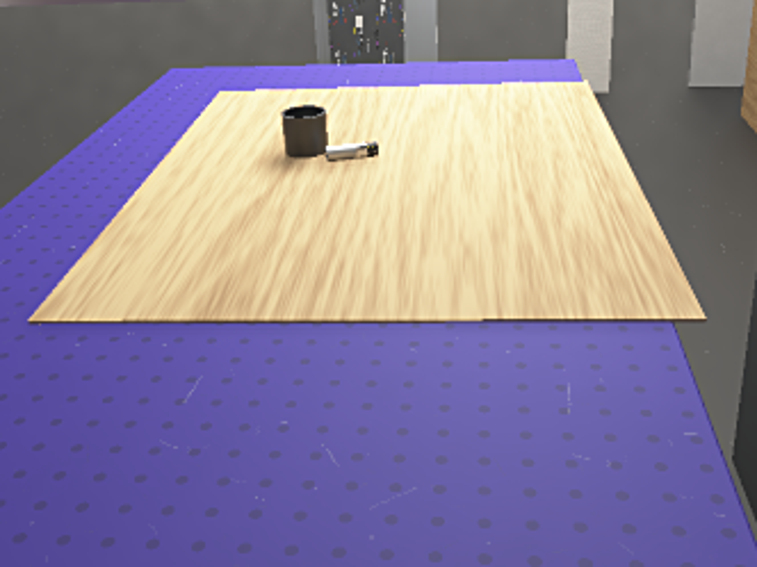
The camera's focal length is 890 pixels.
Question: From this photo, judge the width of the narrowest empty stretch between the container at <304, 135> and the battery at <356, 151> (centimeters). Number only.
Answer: 1.2

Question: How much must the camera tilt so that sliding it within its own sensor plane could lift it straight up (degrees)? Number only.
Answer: 28

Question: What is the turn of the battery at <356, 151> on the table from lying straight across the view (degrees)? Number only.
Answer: 12

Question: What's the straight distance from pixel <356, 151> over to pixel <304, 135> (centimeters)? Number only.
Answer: 5.3

